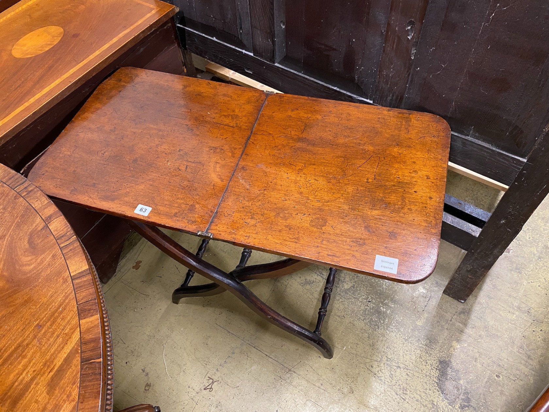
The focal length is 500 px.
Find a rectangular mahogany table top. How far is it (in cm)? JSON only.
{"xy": [259, 169], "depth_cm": 109.7}
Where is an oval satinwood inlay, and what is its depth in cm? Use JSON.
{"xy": [37, 42], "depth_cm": 131.8}
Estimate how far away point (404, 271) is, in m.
0.955
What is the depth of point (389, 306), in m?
1.531
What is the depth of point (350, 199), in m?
1.039
